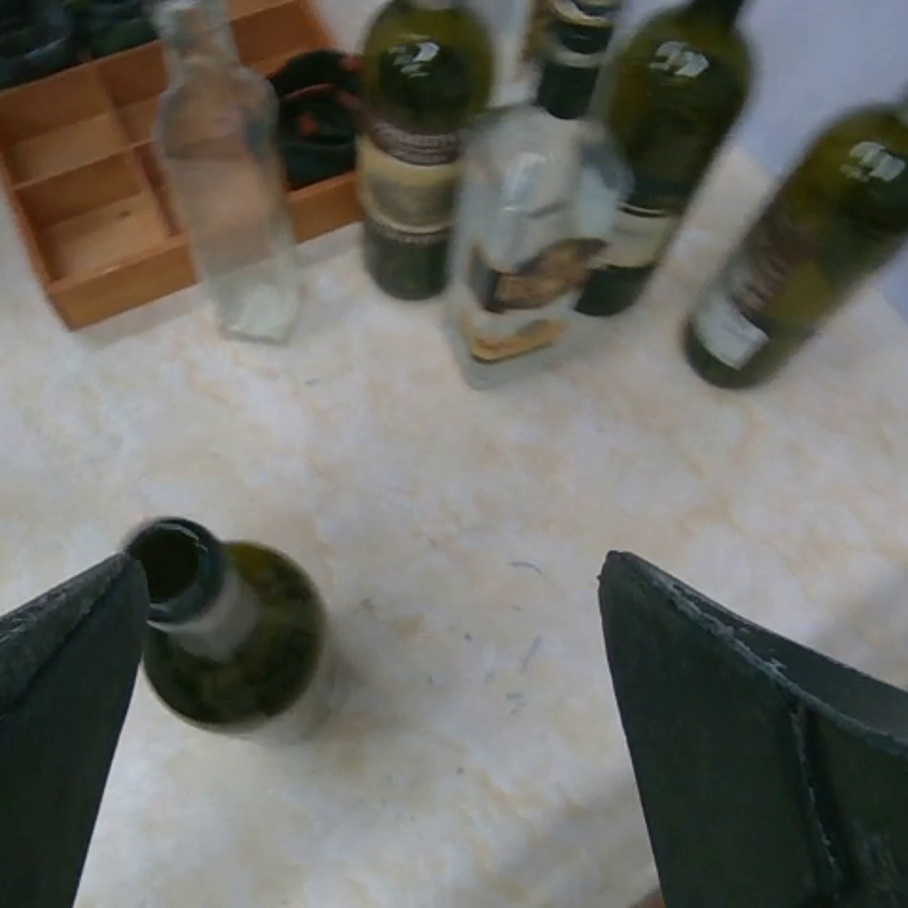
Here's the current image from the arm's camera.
**Question:** The olive-green wine bottle near [854, 203] stays where it is. Does the green bottle near [681, 67] need to be moved left or right to reach it?
**Answer:** right

**Question:** moving the gripper 400 mm forward: do the fingertips end up short of the olive-green wine bottle near [854, 203]? Return a boolean.
**Answer:** false

